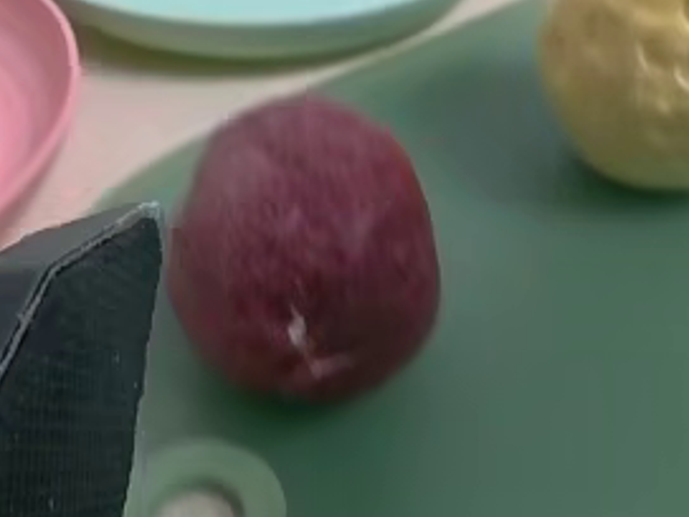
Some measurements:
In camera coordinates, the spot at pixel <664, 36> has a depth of 22 centimetres.
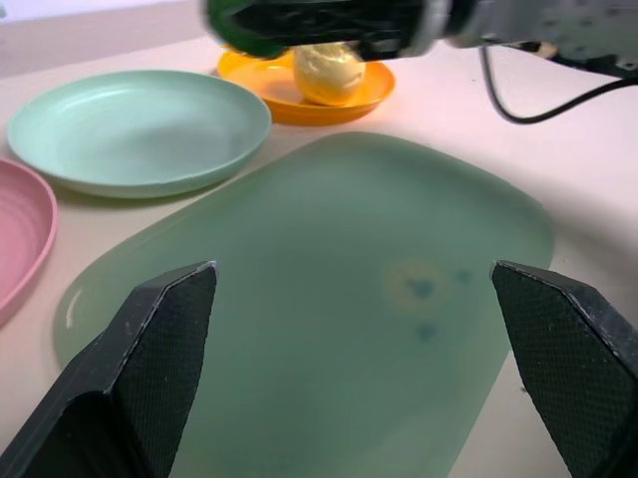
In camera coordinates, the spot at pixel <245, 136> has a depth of 34 centimetres.
